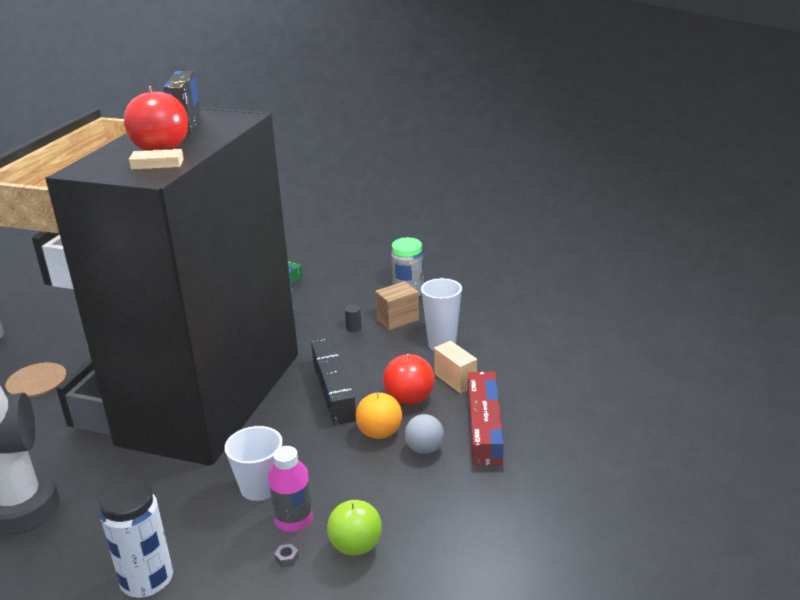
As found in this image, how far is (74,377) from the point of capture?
51.89 inches

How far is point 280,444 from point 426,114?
1.70 metres

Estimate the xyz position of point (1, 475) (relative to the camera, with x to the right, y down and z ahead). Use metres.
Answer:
(-0.521, 0.229, 1.118)

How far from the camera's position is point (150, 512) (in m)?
1.00

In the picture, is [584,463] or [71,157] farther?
[71,157]

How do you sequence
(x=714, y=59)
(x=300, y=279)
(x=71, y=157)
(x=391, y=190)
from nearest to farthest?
(x=71, y=157), (x=300, y=279), (x=391, y=190), (x=714, y=59)

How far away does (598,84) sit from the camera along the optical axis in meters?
2.88

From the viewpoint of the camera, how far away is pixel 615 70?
9.924 feet

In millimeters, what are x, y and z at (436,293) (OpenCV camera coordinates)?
(64, -11, 1495)

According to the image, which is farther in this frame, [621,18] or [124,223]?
[621,18]

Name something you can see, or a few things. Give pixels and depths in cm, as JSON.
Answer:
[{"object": "cylinder", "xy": [353, 318], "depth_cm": 154.7}, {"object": "jar", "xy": [408, 263], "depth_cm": 161.3}]

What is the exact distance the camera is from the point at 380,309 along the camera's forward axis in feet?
5.15

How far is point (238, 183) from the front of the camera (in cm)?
121.9

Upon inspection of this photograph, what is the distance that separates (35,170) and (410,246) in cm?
66.9

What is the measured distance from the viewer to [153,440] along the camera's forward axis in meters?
1.27

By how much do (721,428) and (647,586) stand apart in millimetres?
349

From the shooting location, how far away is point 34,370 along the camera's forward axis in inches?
58.35

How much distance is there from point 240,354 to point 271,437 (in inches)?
6.14
